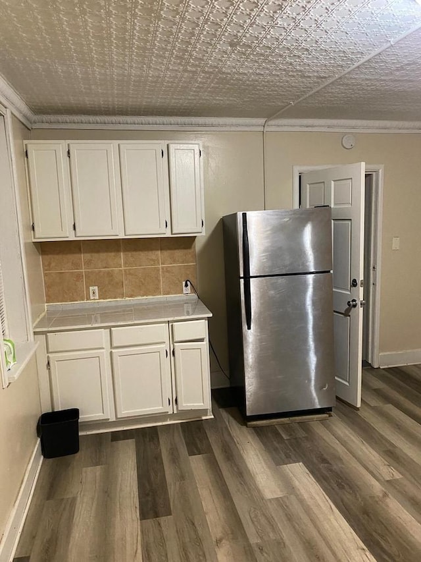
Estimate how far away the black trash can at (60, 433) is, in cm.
272.3
